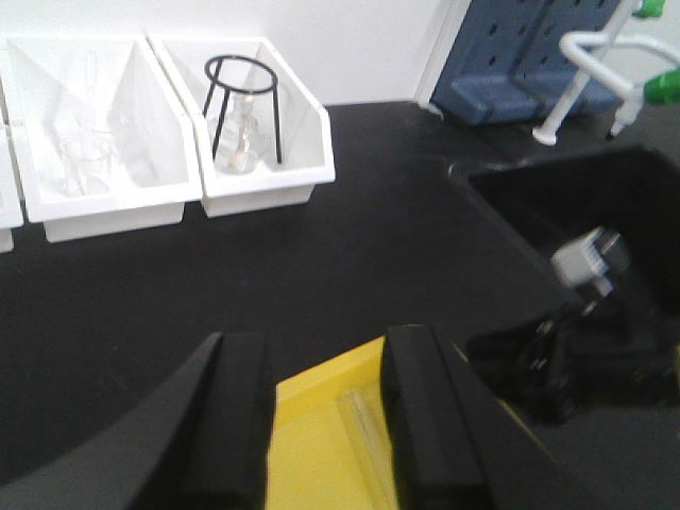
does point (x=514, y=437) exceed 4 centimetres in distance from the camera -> Yes
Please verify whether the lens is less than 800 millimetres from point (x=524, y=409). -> Yes
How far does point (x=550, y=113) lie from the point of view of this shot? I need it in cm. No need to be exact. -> 96 centimetres
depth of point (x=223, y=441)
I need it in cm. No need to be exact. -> 8 centimetres
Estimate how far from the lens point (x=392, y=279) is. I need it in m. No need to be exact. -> 0.59 metres
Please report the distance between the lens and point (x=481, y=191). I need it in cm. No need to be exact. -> 77 centimetres
